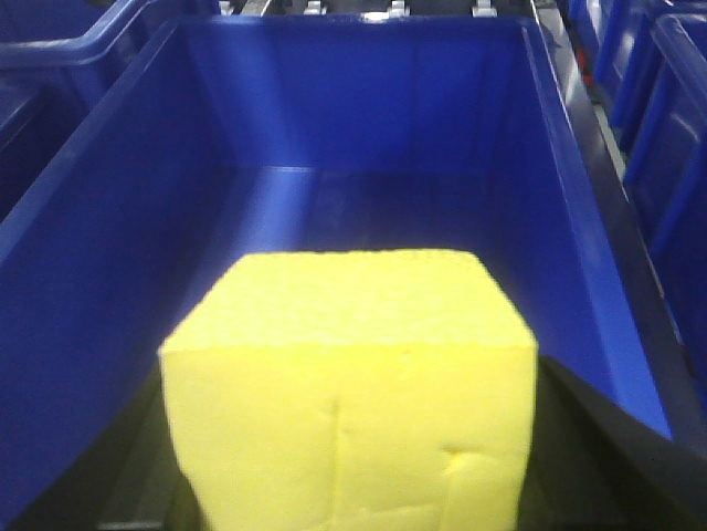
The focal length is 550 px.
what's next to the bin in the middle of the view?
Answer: there are more blue bins on either side of it.
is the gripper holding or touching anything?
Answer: there's a chunky yellow block-like thing right in front of the camera, but it's not clear if it's being held or is part of the gripper.
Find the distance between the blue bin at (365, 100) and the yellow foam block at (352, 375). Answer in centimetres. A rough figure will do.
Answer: 52 cm
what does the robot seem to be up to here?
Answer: it looks like it's picking something from or placing something into a bin.
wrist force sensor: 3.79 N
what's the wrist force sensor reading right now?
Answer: the wrist force sensor reads 3.79 N.
